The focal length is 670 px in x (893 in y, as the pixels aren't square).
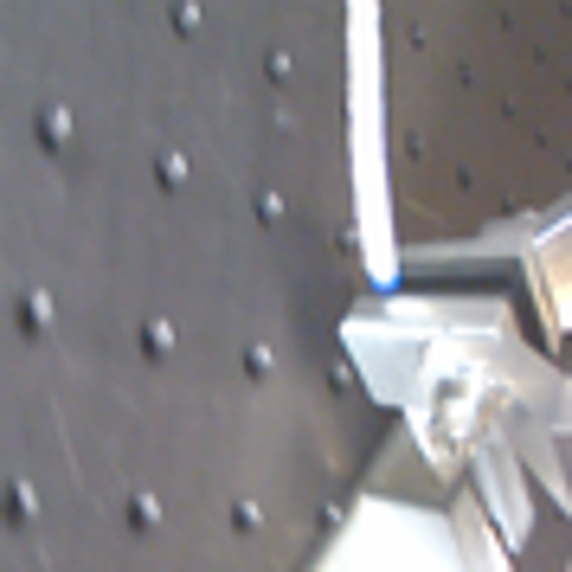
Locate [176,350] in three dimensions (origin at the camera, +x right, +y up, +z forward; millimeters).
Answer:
(-21, -9, 128)

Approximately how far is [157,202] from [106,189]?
0.43 inches

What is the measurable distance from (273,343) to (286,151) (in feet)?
0.106

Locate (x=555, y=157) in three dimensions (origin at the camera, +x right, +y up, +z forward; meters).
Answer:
(0.101, 0.036, 0.238)

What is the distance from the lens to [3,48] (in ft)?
0.351

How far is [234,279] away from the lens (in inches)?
5.42

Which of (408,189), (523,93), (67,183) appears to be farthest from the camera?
(523,93)

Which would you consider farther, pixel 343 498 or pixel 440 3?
pixel 440 3

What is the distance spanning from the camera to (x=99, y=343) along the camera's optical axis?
11.7 cm

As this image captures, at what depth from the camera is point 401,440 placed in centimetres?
16.6

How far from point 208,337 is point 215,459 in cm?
1.8

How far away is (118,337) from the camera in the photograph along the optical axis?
4.72 inches

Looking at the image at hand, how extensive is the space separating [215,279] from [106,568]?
0.048m

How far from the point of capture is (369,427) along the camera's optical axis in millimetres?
163

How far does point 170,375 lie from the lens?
12.7cm

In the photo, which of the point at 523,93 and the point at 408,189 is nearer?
the point at 408,189

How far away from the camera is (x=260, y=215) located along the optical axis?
5.80 inches

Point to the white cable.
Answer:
(369, 106)
